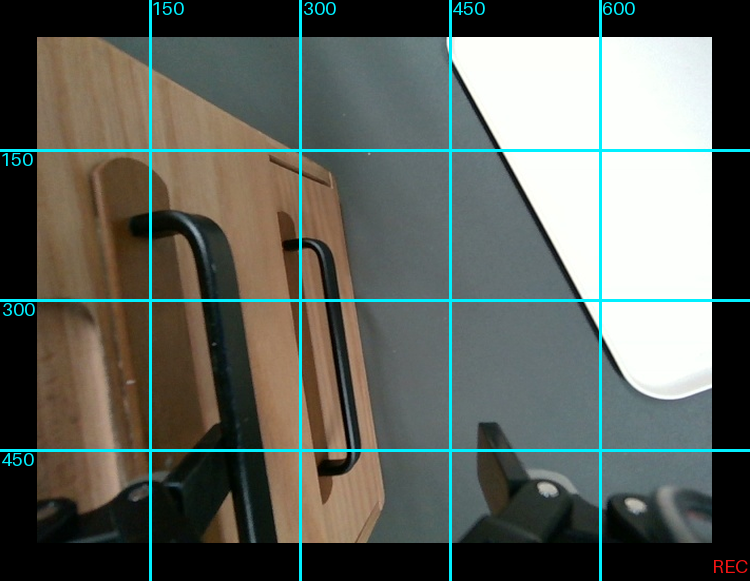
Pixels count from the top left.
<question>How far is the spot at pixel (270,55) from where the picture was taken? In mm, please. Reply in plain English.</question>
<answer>Around 417 millimetres.</answer>
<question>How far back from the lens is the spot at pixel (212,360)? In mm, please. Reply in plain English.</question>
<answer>134 millimetres or so.</answer>
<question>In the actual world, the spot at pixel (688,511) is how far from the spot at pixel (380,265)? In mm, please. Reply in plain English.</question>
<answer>Best guess: 295 millimetres.</answer>
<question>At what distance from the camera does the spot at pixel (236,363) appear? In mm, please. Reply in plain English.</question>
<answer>I'd estimate 137 millimetres.</answer>
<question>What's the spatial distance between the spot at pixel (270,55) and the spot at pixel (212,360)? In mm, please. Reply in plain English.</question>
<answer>I get 393 millimetres.</answer>
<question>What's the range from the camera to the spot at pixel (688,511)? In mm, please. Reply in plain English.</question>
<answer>About 253 millimetres from the camera.</answer>
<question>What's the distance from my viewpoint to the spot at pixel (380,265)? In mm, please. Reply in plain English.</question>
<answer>Maybe 404 millimetres.</answer>
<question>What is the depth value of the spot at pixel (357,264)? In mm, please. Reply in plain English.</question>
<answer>I'd say 410 millimetres.</answer>
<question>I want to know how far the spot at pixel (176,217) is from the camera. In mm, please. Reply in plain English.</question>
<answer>Roughly 141 millimetres.</answer>
